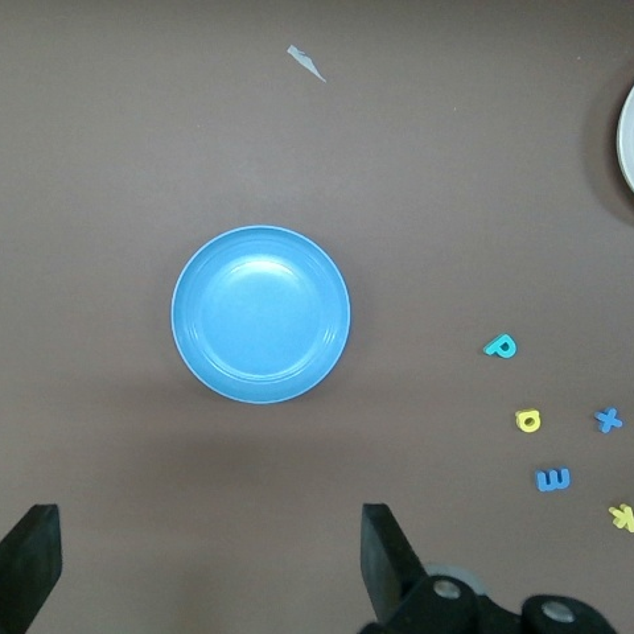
Question: to get to the blue plate at 259,313, which way does the gripper go and how far on each axis
Answer: Move 1.0 in right, 1.4 in up and 16.7 in forward.

